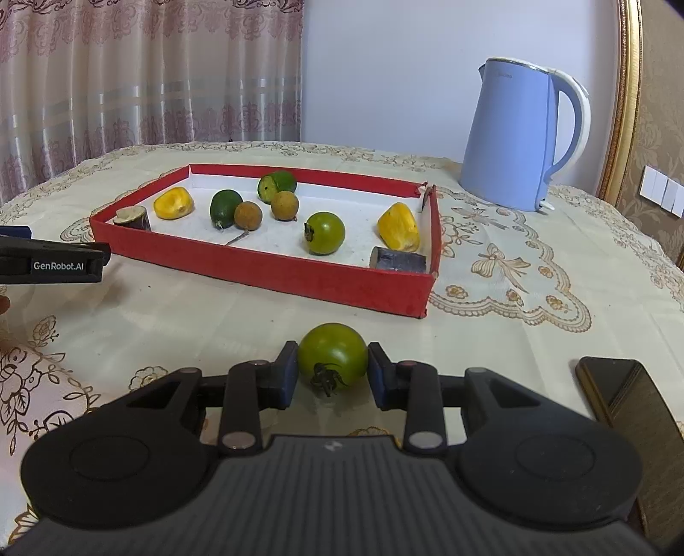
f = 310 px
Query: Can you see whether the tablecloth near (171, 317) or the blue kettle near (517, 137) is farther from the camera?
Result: The blue kettle.
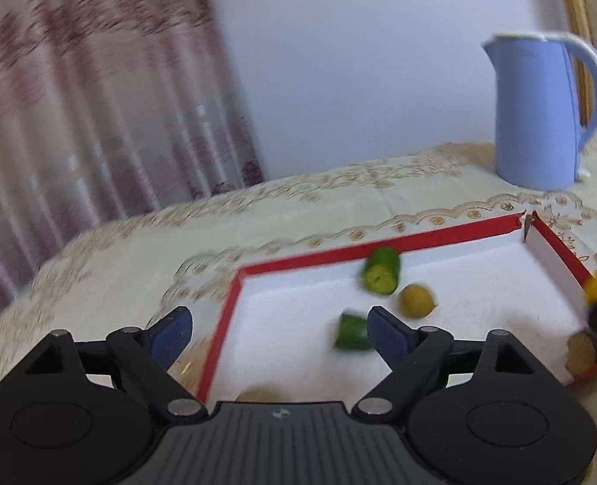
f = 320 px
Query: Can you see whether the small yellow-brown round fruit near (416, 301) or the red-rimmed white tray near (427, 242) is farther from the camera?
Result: The red-rimmed white tray.
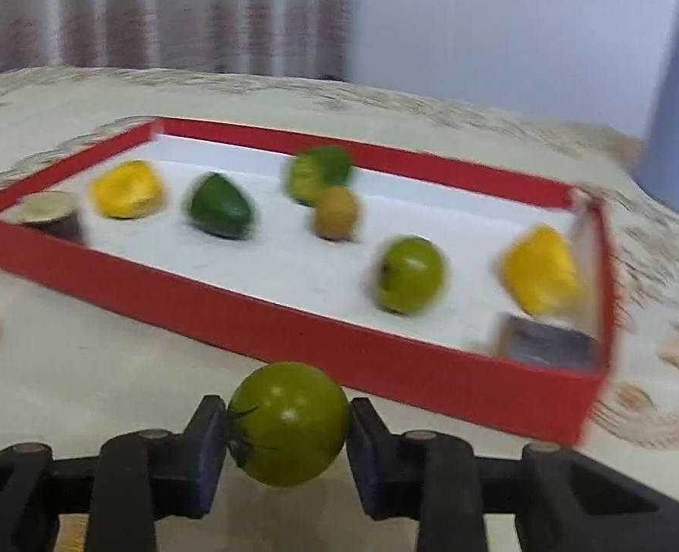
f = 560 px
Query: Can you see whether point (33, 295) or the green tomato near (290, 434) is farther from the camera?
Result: Point (33, 295).
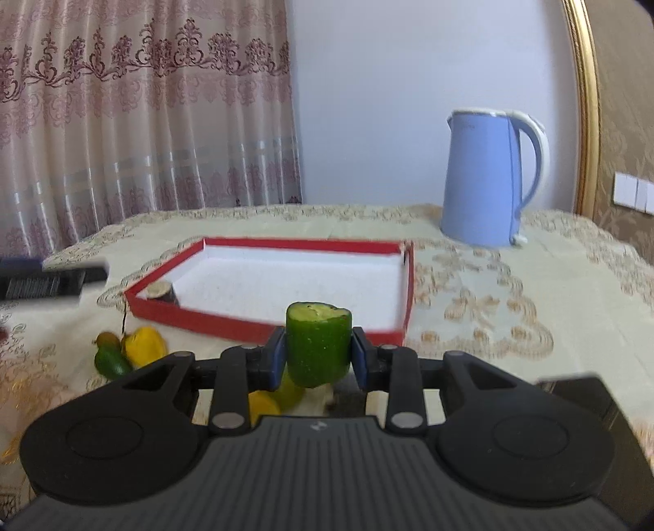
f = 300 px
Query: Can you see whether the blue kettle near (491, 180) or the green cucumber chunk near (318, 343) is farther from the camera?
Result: The blue kettle.
